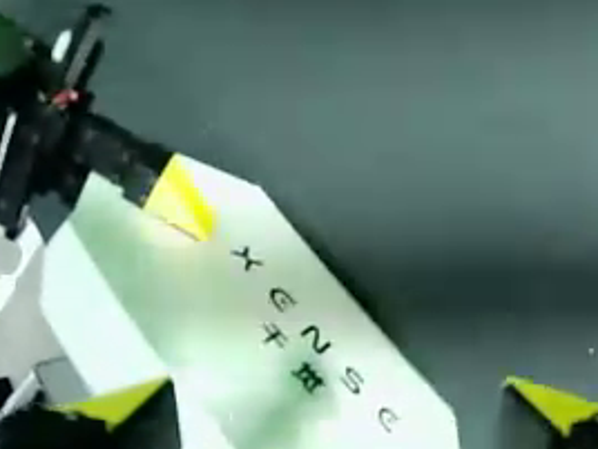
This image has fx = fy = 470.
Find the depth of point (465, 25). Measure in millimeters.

305 mm

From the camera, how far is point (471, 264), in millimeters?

297 mm

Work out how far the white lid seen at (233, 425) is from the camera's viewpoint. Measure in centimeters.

16.3 cm

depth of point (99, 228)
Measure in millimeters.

195 mm

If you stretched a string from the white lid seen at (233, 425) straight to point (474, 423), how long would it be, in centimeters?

20.2 cm

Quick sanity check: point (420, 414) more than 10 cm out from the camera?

yep

